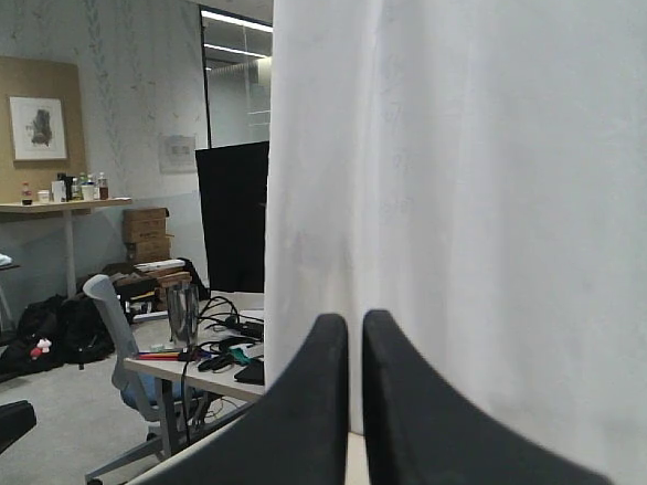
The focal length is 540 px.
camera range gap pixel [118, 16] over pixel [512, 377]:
3.85 meters
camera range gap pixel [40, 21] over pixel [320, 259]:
3.26 meters
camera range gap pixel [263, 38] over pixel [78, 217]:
1.47 meters
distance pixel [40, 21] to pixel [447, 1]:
4.37 meters
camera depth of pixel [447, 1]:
0.77 meters
